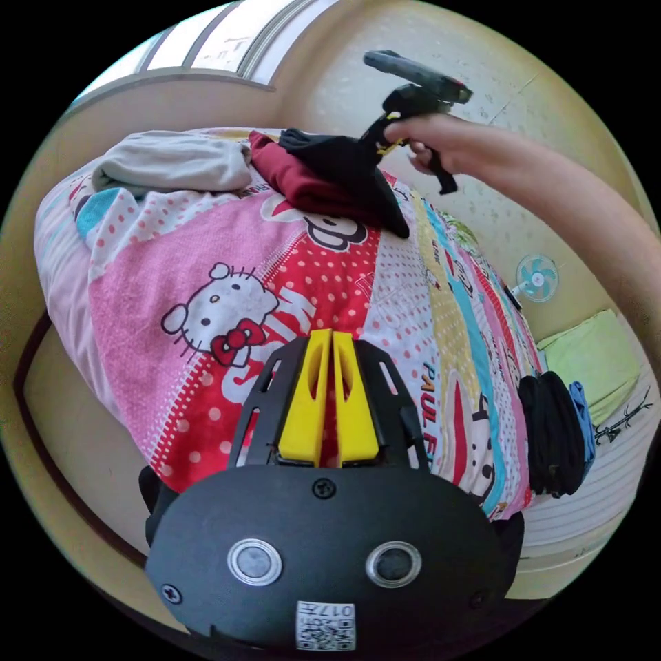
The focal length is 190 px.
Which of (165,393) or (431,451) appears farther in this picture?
(431,451)

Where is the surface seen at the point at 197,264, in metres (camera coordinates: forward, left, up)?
(0.131, 0.113, 0.062)

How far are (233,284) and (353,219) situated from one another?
10.82 inches

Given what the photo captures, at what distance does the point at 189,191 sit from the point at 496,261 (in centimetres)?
166.3

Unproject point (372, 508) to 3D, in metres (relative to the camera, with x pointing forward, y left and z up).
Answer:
(0.040, -0.010, -0.046)

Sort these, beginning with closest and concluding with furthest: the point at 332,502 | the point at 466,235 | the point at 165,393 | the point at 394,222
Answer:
the point at 332,502
the point at 165,393
the point at 394,222
the point at 466,235

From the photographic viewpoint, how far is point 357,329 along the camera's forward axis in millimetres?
182

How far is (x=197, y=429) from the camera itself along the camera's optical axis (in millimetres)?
89

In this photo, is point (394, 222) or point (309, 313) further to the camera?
point (394, 222)

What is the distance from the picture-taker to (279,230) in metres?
0.208

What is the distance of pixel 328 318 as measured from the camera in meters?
0.173

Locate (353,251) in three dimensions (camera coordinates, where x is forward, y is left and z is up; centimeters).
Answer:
(25.2, -2.7, 11.9)

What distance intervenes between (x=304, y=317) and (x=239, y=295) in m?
0.055

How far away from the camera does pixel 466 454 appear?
0.168 meters

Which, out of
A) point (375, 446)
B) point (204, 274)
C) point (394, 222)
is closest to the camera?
point (375, 446)

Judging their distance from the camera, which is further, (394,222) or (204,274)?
(394,222)

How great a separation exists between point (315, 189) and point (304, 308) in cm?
21.8

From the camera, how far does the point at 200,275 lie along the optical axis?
12.8 cm

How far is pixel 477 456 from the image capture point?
0.560 ft

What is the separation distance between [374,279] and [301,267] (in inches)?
3.95

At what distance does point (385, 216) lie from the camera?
0.332 meters

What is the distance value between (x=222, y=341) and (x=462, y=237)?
1.229 metres

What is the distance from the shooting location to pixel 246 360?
11.9 cm
